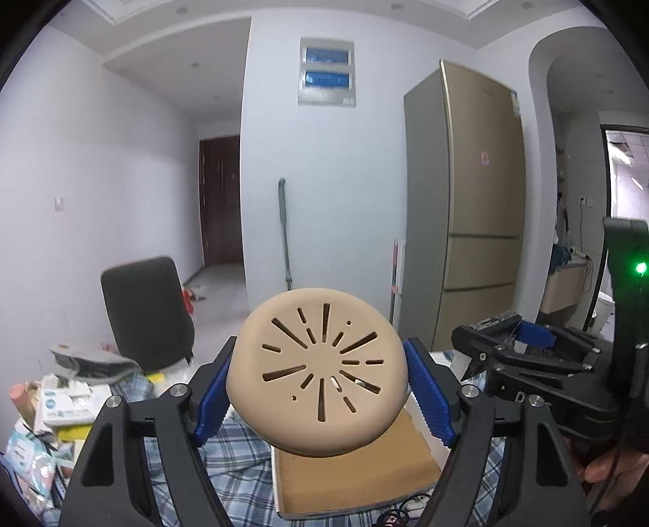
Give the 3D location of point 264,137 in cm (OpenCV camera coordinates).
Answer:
(-32.8, -74.8, 119.4)

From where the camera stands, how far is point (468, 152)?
84.7 cm

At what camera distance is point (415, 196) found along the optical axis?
4.168ft

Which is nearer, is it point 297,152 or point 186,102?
point 297,152

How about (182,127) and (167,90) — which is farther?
(182,127)

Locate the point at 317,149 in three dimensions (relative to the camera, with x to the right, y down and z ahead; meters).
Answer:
(-0.038, -0.681, 1.252)

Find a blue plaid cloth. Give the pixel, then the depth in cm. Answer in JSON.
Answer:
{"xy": [243, 442], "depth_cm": 30.3}

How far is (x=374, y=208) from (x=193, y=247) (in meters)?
3.089

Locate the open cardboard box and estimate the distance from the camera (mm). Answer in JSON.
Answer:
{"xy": [357, 483], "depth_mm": 255}

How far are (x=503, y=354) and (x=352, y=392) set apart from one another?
0.316 ft

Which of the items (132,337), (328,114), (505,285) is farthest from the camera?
(328,114)

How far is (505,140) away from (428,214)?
0.585m

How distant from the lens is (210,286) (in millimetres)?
3106

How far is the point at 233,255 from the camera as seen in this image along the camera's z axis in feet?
12.961

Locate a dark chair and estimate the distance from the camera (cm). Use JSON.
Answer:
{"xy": [147, 312], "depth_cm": 82.3}

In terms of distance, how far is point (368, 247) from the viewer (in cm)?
144.2

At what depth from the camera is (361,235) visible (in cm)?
141.7

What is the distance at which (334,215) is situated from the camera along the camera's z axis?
136.9 centimetres

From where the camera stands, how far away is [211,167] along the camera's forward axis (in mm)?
3505

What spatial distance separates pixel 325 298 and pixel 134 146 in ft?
8.985
